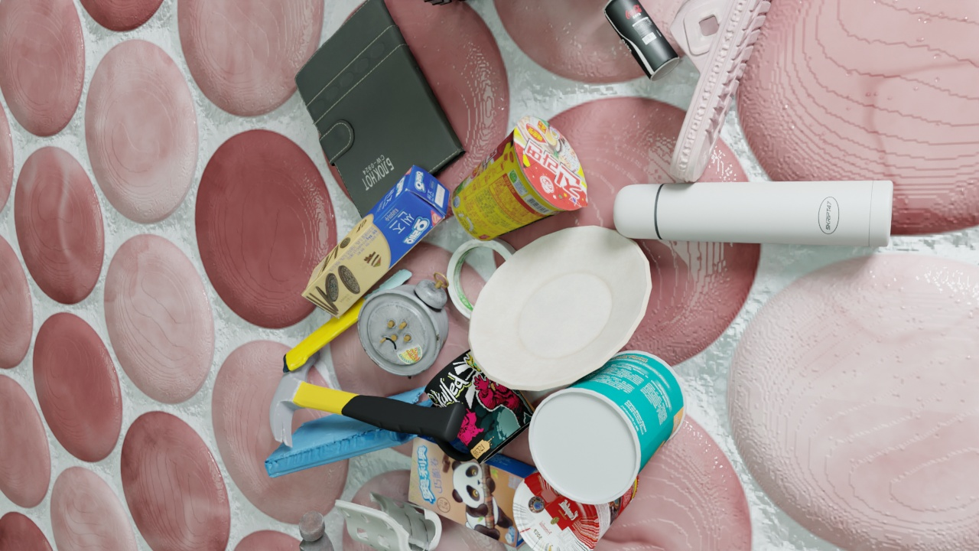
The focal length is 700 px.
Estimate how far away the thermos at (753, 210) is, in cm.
60.7
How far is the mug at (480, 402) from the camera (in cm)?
76.3
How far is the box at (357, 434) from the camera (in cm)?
85.6
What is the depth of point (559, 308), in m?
0.658
